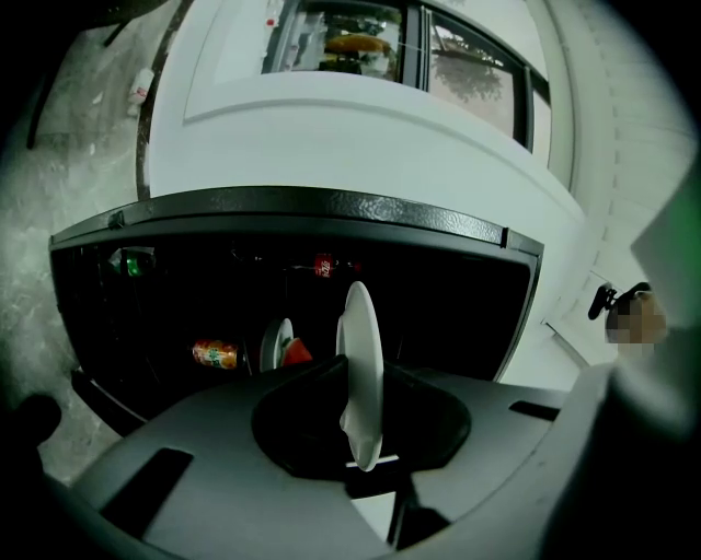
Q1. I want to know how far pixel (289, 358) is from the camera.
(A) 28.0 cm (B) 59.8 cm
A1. A

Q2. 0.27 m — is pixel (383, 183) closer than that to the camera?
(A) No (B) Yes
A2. A

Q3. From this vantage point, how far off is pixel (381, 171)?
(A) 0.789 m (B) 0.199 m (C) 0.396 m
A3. C

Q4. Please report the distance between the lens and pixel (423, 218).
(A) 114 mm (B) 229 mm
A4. A

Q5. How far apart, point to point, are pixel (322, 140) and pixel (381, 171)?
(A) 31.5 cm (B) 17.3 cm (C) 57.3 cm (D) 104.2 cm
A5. B

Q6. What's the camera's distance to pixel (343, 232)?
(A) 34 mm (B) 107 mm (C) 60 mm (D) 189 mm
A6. B

